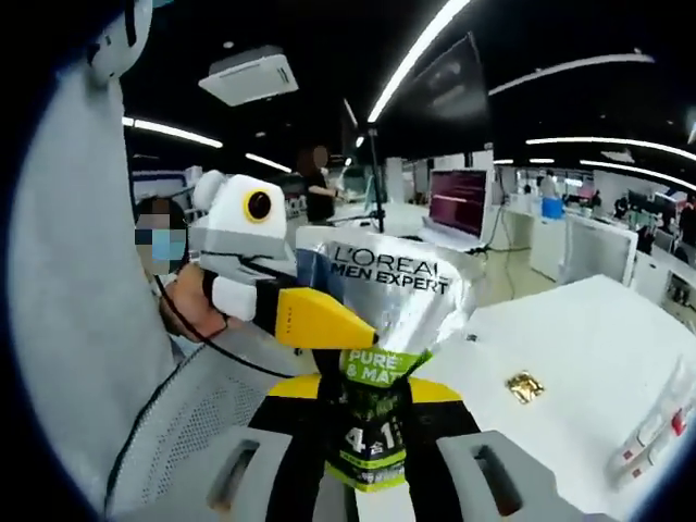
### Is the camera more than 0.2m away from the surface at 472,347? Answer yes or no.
Yes.

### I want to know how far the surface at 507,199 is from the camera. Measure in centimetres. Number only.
305.8

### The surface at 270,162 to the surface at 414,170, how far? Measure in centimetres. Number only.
330.6

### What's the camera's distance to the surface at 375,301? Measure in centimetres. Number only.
10.0

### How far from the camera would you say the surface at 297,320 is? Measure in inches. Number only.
4.1

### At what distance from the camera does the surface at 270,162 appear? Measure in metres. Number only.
4.535

